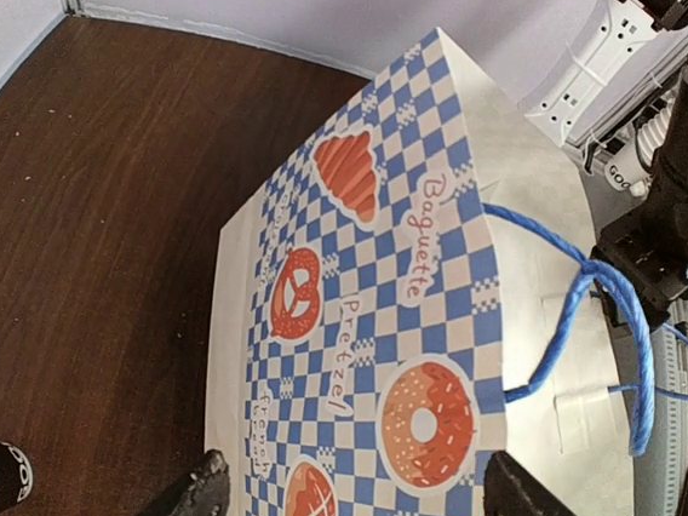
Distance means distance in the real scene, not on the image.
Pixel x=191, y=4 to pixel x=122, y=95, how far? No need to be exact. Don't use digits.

Twenty-two centimetres

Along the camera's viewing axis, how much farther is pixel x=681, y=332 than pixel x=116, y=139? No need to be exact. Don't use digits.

Ten centimetres

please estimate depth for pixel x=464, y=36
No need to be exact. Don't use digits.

Fifty-six centimetres

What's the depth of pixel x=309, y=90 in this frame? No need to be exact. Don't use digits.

Fifty-six centimetres

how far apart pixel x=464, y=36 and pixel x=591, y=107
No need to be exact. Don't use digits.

Twenty-seven centimetres

